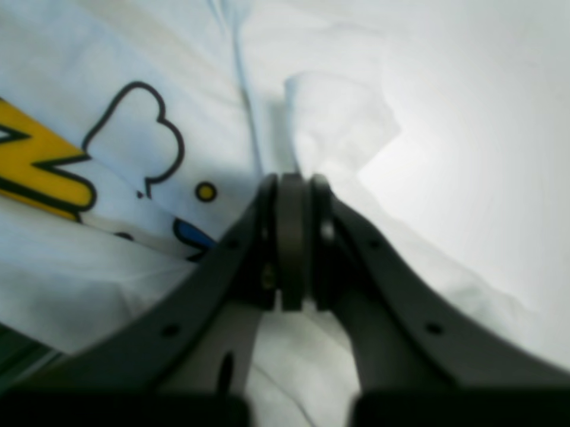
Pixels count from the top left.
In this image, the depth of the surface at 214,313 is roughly 6.6 cm.
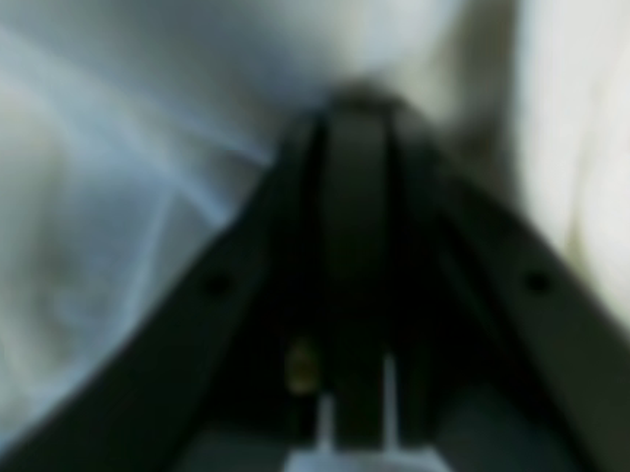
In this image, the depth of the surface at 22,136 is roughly 13.8 cm.
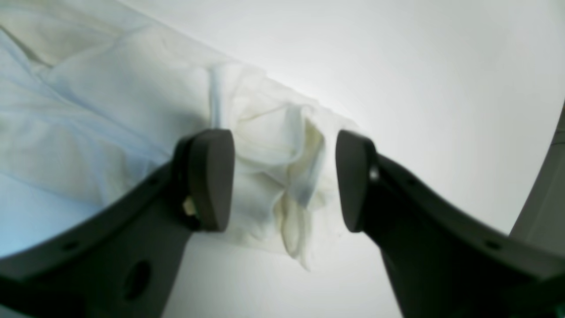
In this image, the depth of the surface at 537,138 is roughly 21.4 cm.
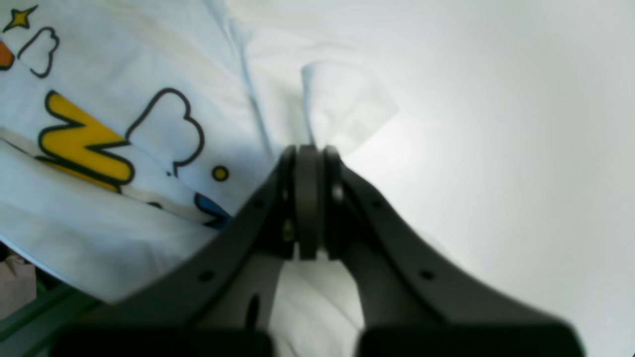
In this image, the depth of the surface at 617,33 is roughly 14.8 cm.
